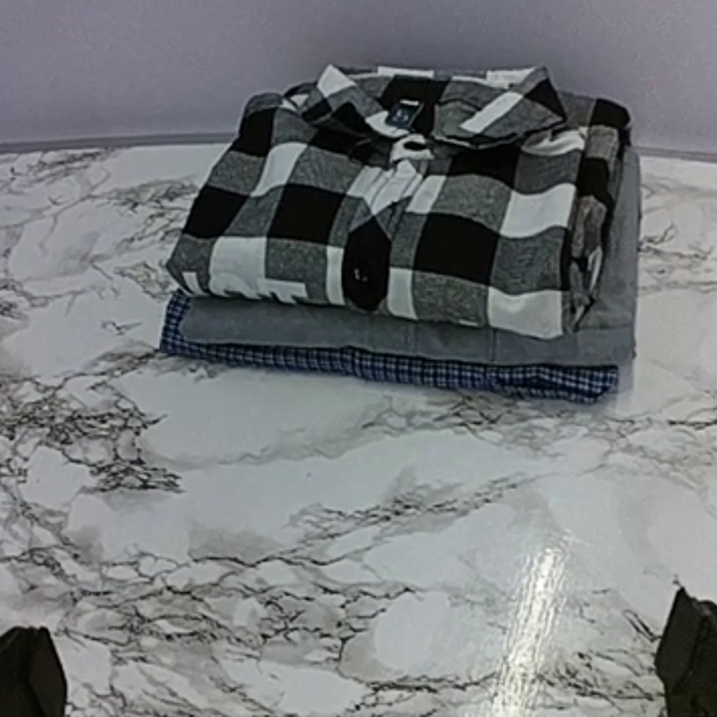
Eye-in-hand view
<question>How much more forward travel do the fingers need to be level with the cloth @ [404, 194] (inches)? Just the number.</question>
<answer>11.6</answer>
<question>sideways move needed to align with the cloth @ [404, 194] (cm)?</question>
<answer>right 3.4</answer>
